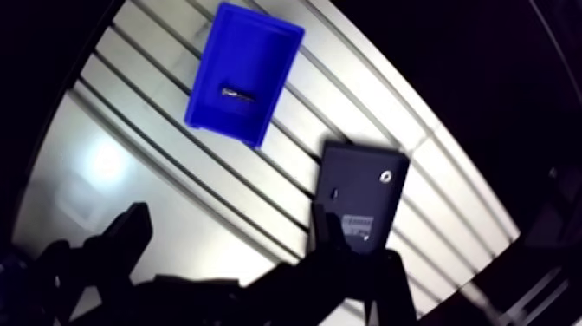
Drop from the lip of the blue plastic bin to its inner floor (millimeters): 73 mm
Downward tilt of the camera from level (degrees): 69°
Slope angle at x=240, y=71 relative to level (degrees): 2°
